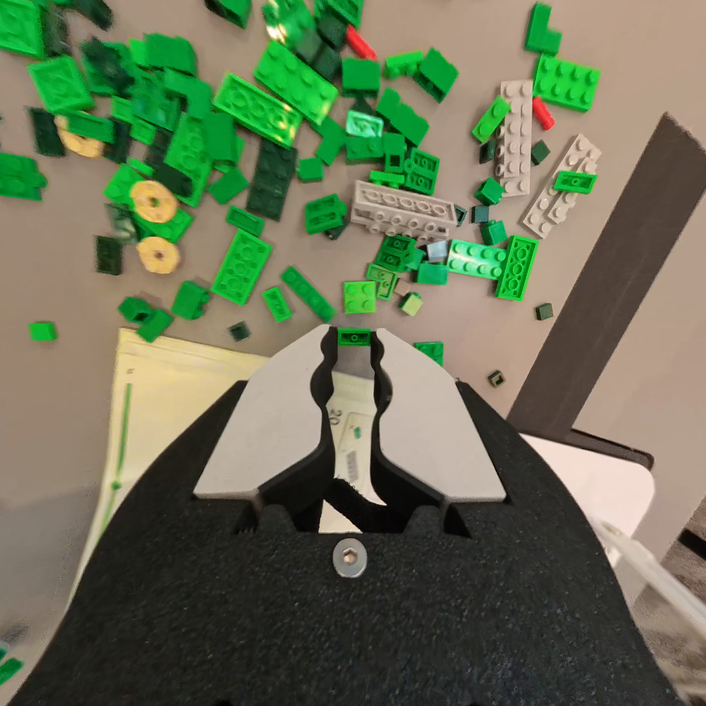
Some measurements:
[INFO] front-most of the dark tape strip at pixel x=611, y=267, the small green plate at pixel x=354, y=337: The small green plate.
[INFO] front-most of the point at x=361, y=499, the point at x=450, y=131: The point at x=450, y=131.
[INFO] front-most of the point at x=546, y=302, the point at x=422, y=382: The point at x=422, y=382.
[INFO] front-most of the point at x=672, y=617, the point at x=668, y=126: The point at x=668, y=126.
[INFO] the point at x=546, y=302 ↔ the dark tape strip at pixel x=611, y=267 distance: 0.042 m.
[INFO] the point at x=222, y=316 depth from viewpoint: 0.149 m.
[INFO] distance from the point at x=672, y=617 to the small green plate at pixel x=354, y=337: 2.245 m.
